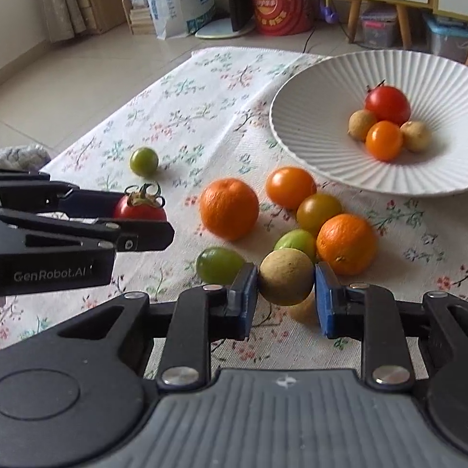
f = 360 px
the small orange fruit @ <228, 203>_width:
1.7 inches
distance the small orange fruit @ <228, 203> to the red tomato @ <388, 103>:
6.4 inches
